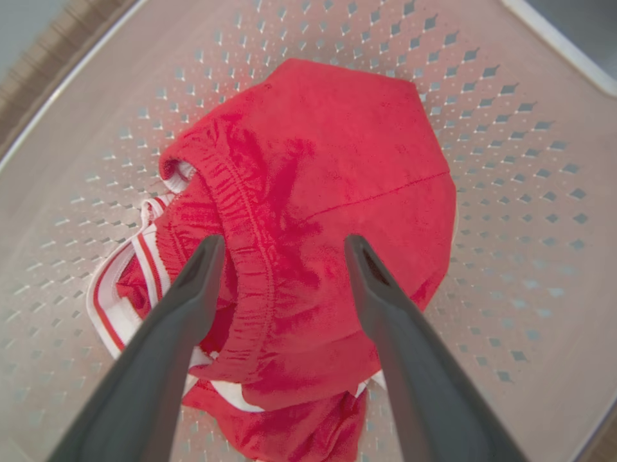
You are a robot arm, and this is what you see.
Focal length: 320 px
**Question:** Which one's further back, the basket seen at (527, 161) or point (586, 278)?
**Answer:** the basket seen at (527, 161)

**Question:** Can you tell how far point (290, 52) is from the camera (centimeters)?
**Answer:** 18.9 cm

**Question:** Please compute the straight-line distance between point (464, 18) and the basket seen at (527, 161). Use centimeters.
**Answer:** 8.7 cm

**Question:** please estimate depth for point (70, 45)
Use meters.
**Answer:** 0.099 m

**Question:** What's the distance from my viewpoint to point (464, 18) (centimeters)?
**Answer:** 14.4 cm

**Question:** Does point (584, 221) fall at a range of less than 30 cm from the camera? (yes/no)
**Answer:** yes

